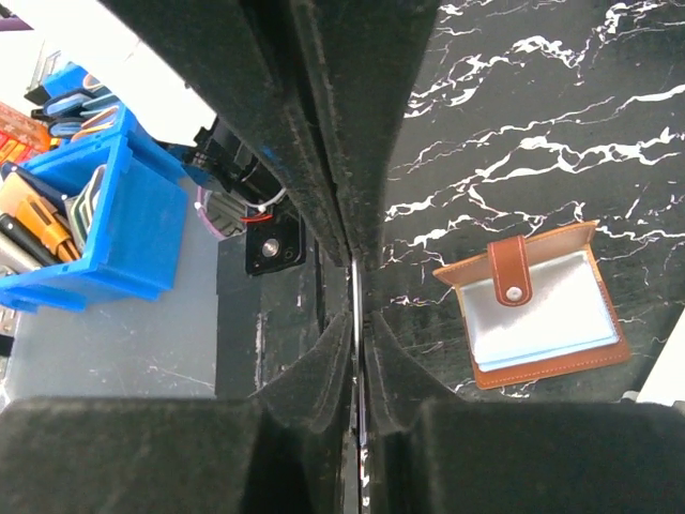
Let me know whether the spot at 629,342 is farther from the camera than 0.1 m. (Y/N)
Y
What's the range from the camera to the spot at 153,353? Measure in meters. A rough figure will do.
0.52
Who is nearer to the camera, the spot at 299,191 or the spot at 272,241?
spot at 299,191
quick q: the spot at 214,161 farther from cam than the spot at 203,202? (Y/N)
N
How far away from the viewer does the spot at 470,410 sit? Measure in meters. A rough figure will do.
0.03
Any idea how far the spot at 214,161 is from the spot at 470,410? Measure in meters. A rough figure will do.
0.39
